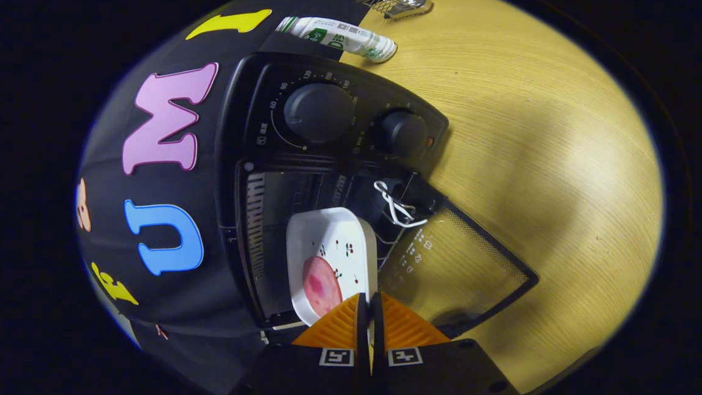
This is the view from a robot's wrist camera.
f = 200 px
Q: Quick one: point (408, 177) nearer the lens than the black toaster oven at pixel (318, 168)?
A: no
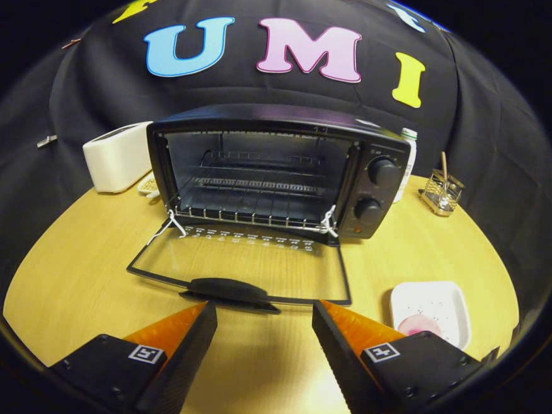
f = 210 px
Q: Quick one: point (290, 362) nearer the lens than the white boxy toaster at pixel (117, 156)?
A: yes
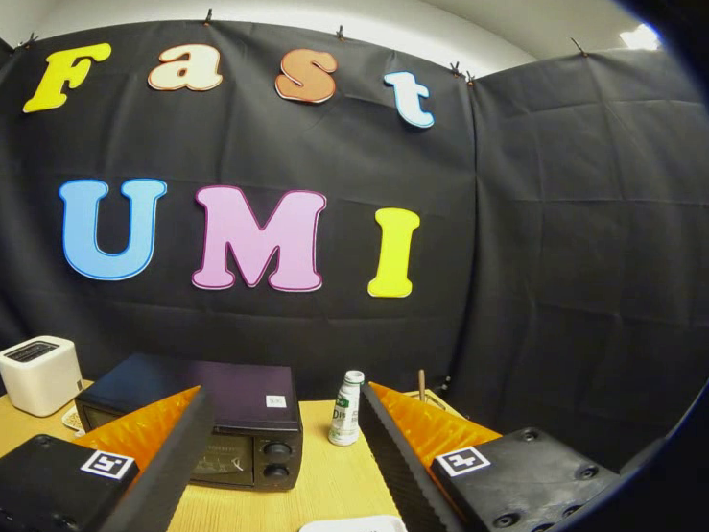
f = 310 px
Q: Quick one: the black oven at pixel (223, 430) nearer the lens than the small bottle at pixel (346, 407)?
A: yes
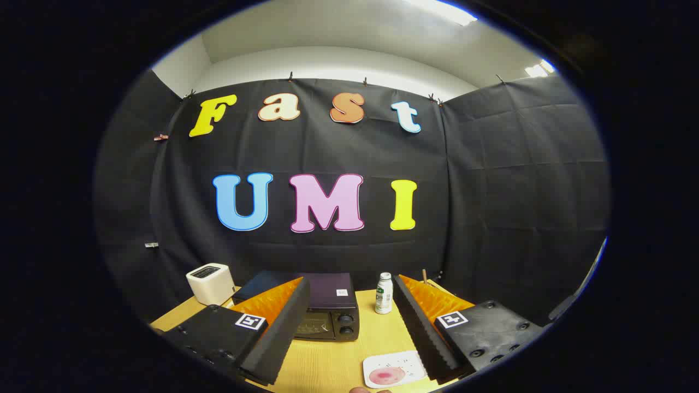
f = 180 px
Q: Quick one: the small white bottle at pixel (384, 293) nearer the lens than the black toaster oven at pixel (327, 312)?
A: no
